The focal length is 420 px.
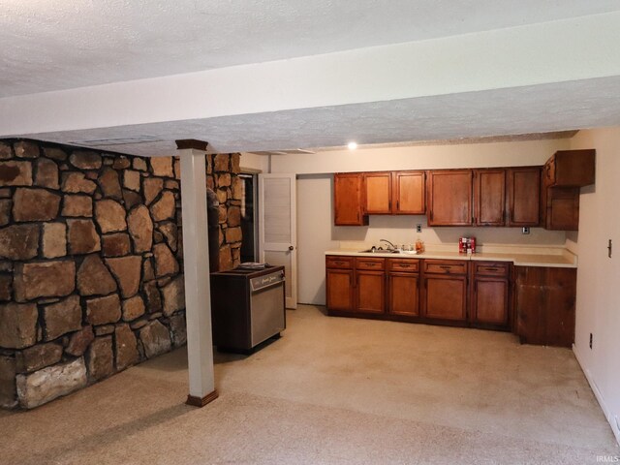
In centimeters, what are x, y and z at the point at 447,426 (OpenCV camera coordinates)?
(94, 133, 288)

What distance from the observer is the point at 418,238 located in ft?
19.3

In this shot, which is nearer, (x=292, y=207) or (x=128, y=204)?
(x=128, y=204)

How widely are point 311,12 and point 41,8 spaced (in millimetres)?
984

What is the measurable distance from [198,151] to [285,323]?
8.30ft

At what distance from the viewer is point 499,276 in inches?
196

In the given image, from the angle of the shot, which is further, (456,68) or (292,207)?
(292,207)

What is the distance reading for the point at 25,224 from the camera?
3141 mm

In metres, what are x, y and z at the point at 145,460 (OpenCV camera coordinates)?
(-0.99, 1.38, 2.54)

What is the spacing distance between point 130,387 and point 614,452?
11.5 feet

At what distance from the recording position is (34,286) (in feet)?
10.4

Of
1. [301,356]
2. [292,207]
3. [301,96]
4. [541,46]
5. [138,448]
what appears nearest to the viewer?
[541,46]

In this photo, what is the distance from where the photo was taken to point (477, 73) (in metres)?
1.76

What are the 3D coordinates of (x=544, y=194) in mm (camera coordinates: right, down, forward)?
(2696, -439, 4832)

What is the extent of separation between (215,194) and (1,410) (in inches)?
106

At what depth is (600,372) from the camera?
322 centimetres

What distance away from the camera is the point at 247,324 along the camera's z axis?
4273 mm

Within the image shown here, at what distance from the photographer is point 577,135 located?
4430 mm

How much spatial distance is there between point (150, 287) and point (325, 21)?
11.0 feet

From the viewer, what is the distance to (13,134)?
2818 mm

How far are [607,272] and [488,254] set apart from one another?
90.9 inches

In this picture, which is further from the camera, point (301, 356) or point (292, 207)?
point (292, 207)

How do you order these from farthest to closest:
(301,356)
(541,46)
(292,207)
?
(292,207) > (301,356) > (541,46)
